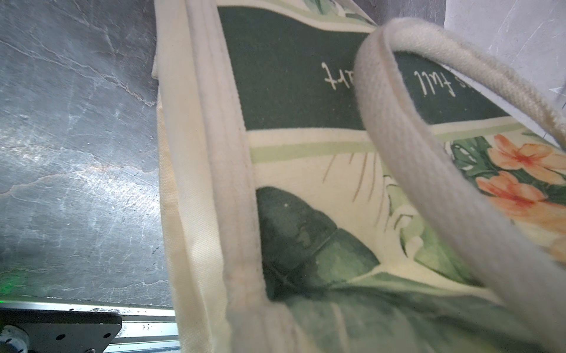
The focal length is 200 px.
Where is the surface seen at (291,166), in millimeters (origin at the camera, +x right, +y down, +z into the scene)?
(3, -2, 72)

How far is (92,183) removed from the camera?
0.553 ft

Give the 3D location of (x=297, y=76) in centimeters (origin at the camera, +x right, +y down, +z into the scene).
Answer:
(0.7, -3.9, 8.7)

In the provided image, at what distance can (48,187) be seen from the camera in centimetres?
15.4

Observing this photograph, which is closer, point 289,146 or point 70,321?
point 289,146

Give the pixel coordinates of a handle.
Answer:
[413,171]

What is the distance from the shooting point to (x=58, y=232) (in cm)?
16.7

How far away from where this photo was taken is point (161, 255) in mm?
231

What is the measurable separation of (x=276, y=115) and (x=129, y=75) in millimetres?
153

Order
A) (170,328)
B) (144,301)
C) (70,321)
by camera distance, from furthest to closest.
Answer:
(170,328) > (144,301) > (70,321)

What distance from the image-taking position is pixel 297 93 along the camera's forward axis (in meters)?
0.083

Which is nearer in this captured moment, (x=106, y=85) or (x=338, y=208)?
(x=338, y=208)

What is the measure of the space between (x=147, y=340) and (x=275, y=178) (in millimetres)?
336

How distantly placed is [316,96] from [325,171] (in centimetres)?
3.2

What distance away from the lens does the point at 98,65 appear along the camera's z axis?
14.6 cm

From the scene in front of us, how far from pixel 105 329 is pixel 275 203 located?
28.1cm

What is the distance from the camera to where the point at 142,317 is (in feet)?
0.808

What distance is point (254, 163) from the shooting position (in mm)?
69
